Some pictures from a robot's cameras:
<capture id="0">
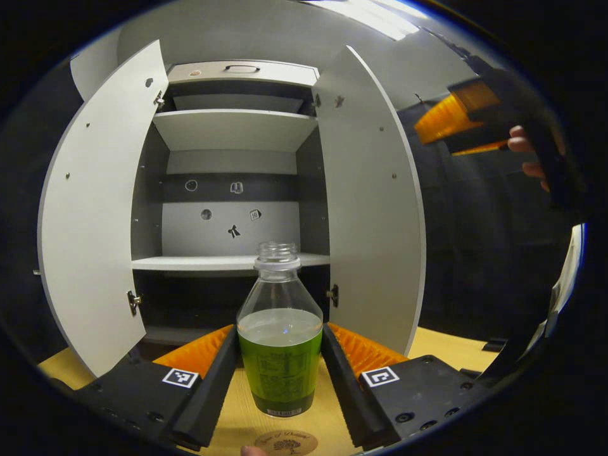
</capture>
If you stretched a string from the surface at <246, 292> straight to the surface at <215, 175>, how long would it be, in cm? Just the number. 49.3
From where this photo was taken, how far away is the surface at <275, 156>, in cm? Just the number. 75.2
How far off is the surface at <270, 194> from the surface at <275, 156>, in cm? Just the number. 18.3
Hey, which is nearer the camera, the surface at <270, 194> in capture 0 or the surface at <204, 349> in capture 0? surface at <204, 349> in capture 0
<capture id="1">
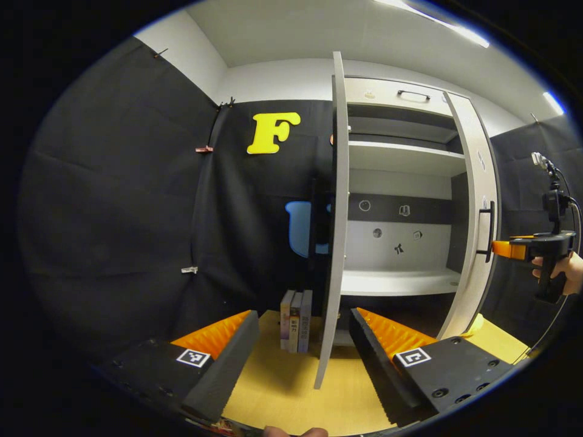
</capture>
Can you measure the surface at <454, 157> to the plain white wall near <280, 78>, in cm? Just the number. 132.4
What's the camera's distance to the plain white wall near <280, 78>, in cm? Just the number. 109.2
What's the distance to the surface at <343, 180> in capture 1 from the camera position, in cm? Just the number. 23.8
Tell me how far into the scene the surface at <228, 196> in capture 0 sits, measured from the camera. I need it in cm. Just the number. 67.9
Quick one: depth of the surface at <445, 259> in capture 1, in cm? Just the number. 63.1
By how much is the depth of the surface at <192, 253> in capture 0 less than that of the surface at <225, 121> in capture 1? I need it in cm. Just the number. 40.6
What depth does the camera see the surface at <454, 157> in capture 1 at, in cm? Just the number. 42.0
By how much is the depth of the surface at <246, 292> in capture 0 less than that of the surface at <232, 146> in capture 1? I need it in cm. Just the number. 36.8
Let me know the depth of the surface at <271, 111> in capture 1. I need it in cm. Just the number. 101.7
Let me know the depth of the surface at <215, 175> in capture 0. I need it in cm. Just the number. 66.7
